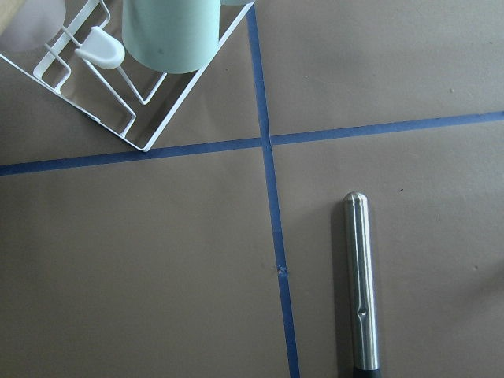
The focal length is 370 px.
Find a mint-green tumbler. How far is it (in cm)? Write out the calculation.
Pixel: (170, 35)
Opposite edges: (122, 36), (218, 36)
Apparent span = 218 - 122 = 96 px
Actual span ≈ 7.1 cm
Distance from the camera = focal length * actual span / apparent span = 370 * 7.1 / 96 = 27.4 cm
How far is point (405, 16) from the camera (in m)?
0.392
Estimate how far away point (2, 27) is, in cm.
19.8
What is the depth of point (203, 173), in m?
0.372
